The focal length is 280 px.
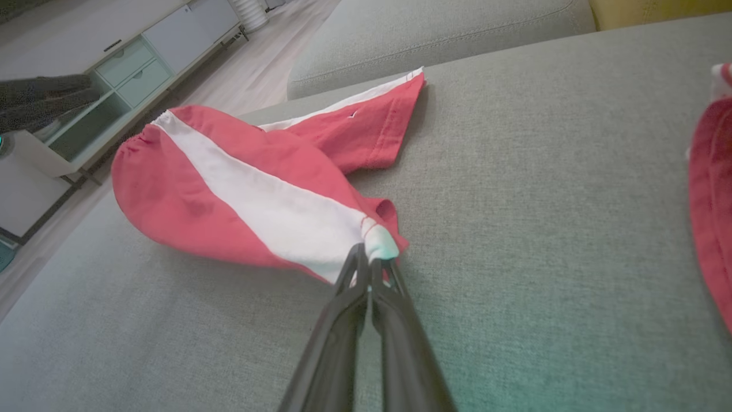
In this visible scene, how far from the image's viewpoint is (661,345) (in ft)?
0.324

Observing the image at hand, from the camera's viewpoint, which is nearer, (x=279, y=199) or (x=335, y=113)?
(x=279, y=199)

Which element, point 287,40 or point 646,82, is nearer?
point 646,82

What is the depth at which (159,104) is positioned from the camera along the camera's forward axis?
2359 mm

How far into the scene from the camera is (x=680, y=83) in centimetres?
17.7

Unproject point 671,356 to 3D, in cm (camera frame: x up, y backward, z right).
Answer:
(-5.6, -9.6, 11.5)

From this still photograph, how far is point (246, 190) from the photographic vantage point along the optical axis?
0.192 m

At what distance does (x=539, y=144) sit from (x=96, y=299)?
409mm

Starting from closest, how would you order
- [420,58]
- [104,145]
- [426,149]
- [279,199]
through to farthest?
1. [279,199]
2. [426,149]
3. [420,58]
4. [104,145]

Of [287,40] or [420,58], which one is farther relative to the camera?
[287,40]

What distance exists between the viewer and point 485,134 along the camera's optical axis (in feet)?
0.668

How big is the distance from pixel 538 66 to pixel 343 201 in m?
0.220

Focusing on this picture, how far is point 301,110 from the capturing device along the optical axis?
1.216ft

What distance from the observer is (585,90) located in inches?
7.98

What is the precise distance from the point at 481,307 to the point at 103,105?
2490mm

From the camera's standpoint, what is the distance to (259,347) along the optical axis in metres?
0.163

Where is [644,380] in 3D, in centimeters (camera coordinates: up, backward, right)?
(-6.4, -9.5, 10.4)

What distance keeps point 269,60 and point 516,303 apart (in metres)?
2.363

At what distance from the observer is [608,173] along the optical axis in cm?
15.0

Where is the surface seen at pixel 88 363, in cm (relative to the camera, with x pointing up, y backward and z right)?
(-13.3, -22.0, -23.5)

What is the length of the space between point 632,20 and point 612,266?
42.5 cm

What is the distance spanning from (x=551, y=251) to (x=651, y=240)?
41 mm

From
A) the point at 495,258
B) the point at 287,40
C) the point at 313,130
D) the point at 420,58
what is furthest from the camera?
the point at 287,40
